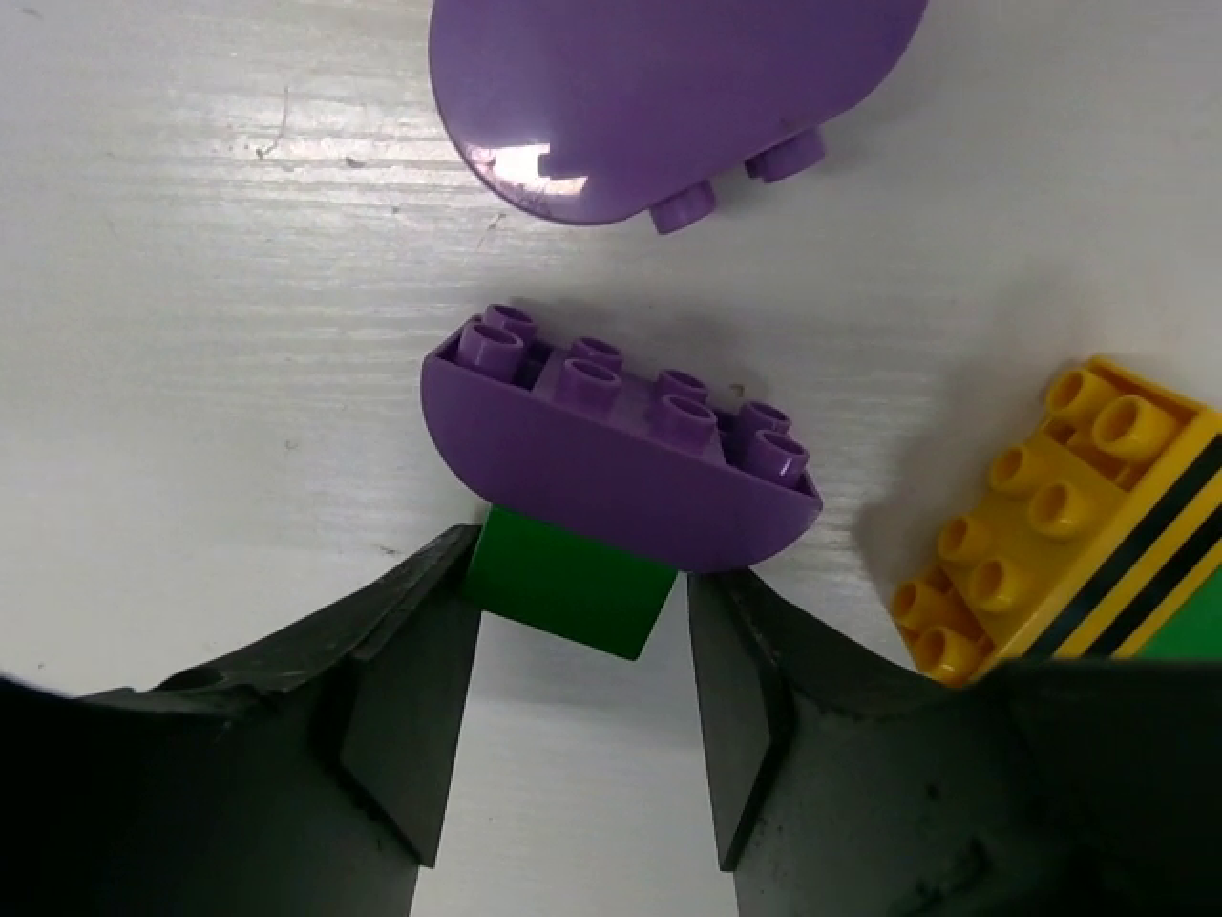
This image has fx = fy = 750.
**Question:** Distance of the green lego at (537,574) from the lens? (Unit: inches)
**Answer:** 4.8 inches, roughly.

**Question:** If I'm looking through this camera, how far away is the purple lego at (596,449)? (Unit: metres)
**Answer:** I'd estimate 0.111 metres.

